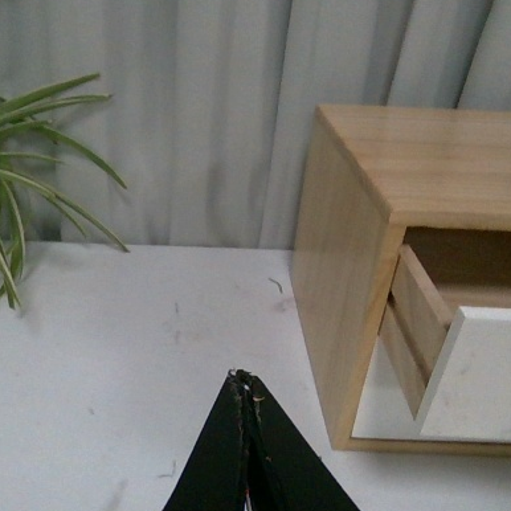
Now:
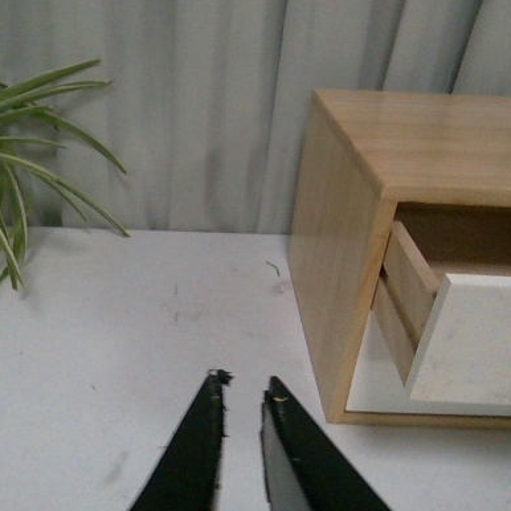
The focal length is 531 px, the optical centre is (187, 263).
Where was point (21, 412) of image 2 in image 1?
[17, 437]
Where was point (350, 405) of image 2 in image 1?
[355, 432]
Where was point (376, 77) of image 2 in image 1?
[380, 91]
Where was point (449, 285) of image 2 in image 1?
[463, 319]
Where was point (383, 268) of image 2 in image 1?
[391, 293]
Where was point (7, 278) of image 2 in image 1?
[4, 296]
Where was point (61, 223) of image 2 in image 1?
[60, 237]
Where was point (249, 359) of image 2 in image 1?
hidden
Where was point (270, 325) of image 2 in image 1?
[273, 344]
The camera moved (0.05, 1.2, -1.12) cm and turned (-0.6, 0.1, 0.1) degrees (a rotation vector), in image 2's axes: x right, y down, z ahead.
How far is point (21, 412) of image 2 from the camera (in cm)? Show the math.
In image 1: (17, 437)
Lens distortion: small
With the camera's turn undone = (17, 437) rotated by (0.6, -0.1, -0.1) degrees = (17, 431)
Parallax in y = 431 − 412 = 19 px
Pixels from centre = 431 − 263 = 168 px
Depth = (focal length × move down − pixels from centre × move ahead) ÷ parallax = (531 × 1.2 − 168 × (-1.12)) ÷ 19 = (637.2 − (-188.16)) ÷ 19 = 825.36 ÷ 19 = 43.4 cm
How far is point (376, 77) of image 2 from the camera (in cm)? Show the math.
In image 1: (380, 91)
Lens distortion: small
With the camera's turn undone = (380, 91) rotated by (0.6, -0.1, -0.1) degrees = (379, 85)
Parallax in y = 85 − 77 = 8 px, too small to triangulate
Depth ≈ 58.1 cm
